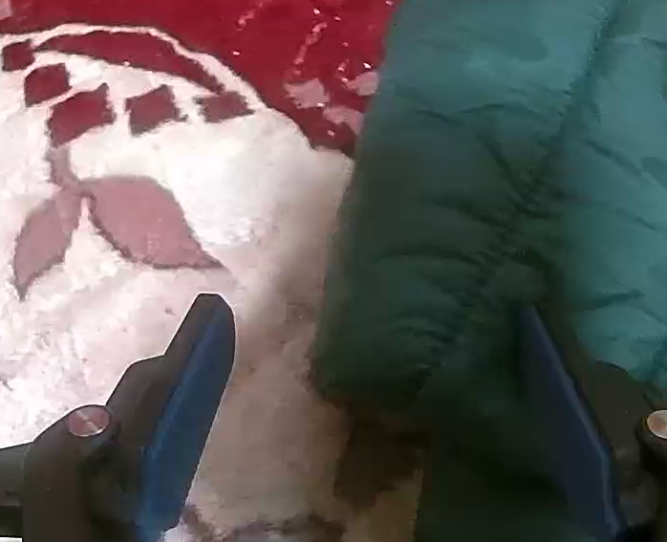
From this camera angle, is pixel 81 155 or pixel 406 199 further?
pixel 81 155

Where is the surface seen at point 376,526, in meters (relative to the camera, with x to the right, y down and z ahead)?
(0.011, 0.073, 0.157)

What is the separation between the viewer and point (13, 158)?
0.21 m

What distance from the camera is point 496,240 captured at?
115 millimetres

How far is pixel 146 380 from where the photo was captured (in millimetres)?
91

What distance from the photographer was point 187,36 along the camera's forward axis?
0.822 ft

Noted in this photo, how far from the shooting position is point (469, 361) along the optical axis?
11.5 cm

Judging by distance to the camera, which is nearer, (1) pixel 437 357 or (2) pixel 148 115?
(1) pixel 437 357

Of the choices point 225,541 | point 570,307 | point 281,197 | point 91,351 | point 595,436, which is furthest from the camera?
point 281,197

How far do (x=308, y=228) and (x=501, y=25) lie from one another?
96 mm

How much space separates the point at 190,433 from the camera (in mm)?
93

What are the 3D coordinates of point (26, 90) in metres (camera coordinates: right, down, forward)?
(-0.138, -0.074, 0.228)

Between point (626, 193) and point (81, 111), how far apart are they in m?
0.21

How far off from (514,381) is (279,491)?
75 millimetres

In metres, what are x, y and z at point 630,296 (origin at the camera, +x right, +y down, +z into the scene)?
(0.059, 0.007, 0.108)

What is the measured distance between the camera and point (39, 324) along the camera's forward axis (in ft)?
0.58

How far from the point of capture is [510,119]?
0.12 m

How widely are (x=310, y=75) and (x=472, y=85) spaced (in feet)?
0.44

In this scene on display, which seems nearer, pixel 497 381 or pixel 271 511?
pixel 497 381

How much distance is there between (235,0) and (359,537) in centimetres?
23.7

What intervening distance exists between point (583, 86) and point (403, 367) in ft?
0.24

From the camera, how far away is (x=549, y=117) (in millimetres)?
118

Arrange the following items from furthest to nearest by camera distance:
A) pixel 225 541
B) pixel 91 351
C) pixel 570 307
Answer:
pixel 91 351 → pixel 225 541 → pixel 570 307
